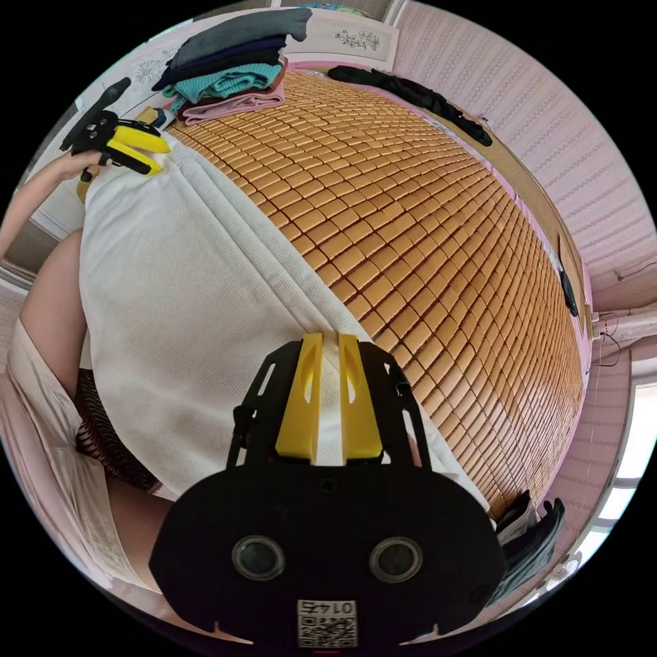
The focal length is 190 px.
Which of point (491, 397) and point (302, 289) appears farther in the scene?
point (491, 397)

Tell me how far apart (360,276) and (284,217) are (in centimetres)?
12.2

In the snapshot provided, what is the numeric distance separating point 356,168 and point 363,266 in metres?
0.194

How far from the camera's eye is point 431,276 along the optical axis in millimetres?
235

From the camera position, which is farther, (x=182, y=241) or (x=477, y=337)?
(x=477, y=337)

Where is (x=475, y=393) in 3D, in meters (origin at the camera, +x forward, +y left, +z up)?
(0.221, -0.209, -0.084)

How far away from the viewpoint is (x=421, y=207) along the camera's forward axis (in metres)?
0.253

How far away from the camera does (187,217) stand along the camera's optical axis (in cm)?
15.6

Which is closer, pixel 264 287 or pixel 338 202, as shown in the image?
pixel 264 287

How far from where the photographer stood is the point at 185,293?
0.159m

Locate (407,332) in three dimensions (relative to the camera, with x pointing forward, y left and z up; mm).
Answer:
(216, -91, 3)

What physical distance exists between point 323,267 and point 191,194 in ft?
0.617

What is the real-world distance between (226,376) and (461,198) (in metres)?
0.494

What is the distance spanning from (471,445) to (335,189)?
425mm

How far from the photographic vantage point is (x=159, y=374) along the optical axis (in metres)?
0.139

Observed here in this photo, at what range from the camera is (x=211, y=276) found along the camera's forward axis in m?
0.166

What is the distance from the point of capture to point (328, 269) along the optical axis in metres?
0.212

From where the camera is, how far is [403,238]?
0.238m

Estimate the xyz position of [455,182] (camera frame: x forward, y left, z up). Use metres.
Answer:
(0.280, -0.271, 0.330)

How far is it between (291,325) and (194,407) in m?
0.125

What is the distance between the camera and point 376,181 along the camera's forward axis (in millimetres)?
249
